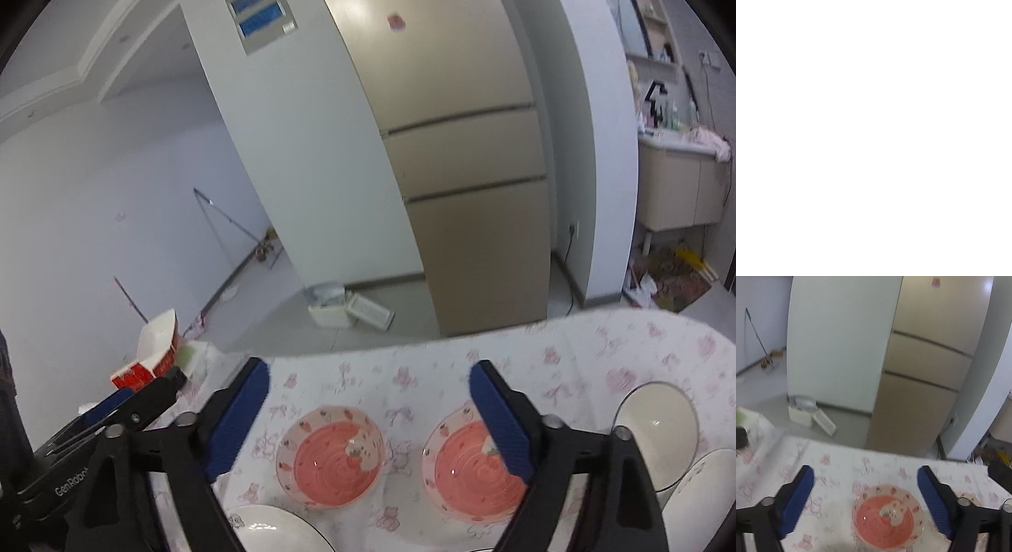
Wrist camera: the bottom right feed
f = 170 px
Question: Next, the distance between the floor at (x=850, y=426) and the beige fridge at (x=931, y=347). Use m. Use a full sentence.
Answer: The real-world distance between the floor at (x=850, y=426) and the beige fridge at (x=931, y=347) is approximately 1.051 m.

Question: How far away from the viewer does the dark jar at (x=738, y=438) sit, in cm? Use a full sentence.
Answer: Seen from the camera, the dark jar at (x=738, y=438) lies at a depth of 23.9 cm.

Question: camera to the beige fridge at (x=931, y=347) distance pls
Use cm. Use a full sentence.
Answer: Along the camera's viewing axis, the beige fridge at (x=931, y=347) is 86.2 cm out.

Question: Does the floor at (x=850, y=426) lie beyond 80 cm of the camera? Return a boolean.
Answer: True

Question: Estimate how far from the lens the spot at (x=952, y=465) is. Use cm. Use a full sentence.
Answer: The camera is separated from the spot at (x=952, y=465) by 44.4 cm.

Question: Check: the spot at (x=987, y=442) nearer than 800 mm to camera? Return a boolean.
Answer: False

